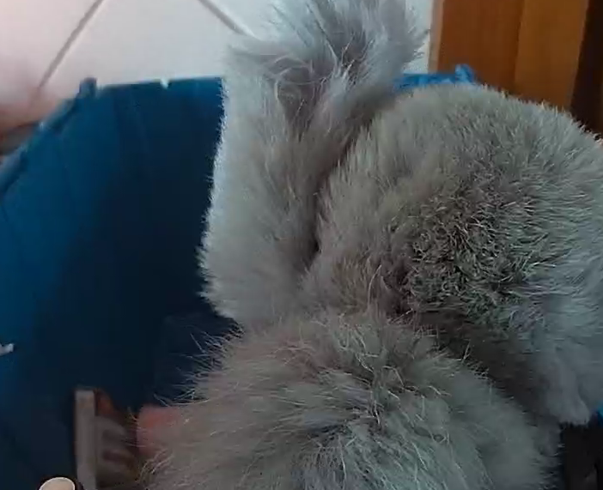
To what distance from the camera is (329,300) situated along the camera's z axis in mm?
86

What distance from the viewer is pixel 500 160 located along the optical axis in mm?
83

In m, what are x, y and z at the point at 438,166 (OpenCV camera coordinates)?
(0.023, -0.013, 0.086)

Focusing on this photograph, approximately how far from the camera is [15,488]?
28.1cm

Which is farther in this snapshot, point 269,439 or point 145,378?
point 145,378

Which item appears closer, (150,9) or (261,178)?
(261,178)

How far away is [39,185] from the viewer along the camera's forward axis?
1.240 feet

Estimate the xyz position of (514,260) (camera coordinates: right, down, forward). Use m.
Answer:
(0.034, 0.003, 0.080)

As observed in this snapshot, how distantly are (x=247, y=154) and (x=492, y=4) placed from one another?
2.205 feet

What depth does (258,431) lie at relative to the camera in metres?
0.069

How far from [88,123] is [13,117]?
0.482 metres

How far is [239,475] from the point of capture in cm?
6.6

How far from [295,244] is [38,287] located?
337mm

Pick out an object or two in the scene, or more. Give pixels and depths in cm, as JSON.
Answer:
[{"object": "blue crate", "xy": [85, 232], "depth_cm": 45.5}, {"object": "grey plush toy", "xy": [429, 284], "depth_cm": 8.2}]

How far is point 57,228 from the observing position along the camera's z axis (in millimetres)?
404

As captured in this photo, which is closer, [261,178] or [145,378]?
[261,178]

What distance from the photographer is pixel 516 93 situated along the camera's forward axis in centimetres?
69.5

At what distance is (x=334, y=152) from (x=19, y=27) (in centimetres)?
87.0
